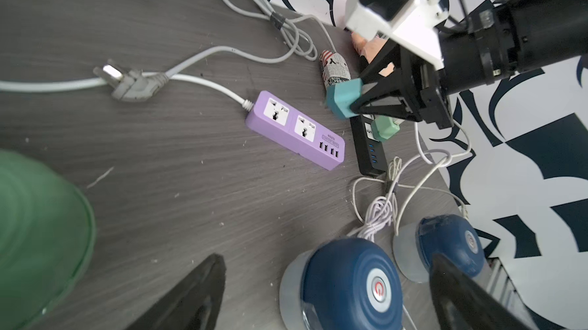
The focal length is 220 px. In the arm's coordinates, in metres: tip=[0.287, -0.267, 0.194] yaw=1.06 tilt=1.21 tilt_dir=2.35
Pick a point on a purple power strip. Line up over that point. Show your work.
Purple power strip: pixel (277, 121)
Spot straight below the gripper: (212, 297)
Error right in the image ≈ 0.024 m
Error up in the image ≈ 0.196 m
Image right, in the arm's axes = (cos(yaw), sin(yaw)) = (cos(1.06), sin(1.06)) = (0.489, 0.872)
Image up, in the arm's axes = (-sin(yaw), cos(yaw)) = (-0.872, 0.489)
Move = error right · image right + error up · image up = 0.024 · (0.489, 0.872) + 0.196 · (-0.872, 0.489) = (-0.159, 0.117) m
Goal = tip + move = (0.287, -0.267) + (-0.159, 0.117) = (0.128, -0.150) m
Distance to move = √((-0.159)² + 0.117²) = 0.197 m
Already lined up (within 0.02 m)? 0.197 ≥ 0.02, so no
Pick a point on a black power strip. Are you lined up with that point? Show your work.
Black power strip: pixel (369, 149)
Spot straight below the gripper: (212, 297)
Error right in the image ≈ 0.212 m
Error up in the image ≈ 0.227 m
Image right, in the arm's axes = (cos(yaw), sin(yaw)) = (cos(1.06), sin(1.06)) = (0.489, 0.872)
Image up, in the arm's axes = (-sin(yaw), cos(yaw)) = (-0.872, 0.489)
Move = error right · image right + error up · image up = 0.212 · (0.489, 0.872) + 0.227 · (-0.872, 0.489) = (-0.094, 0.296) m
Goal = tip + move = (0.287, -0.267) + (-0.094, 0.296) = (0.193, 0.029) m
Distance to move = √((-0.094)² + 0.296²) = 0.311 m
Lined up (within 0.02 m)? 0.311 ≥ 0.02, so no
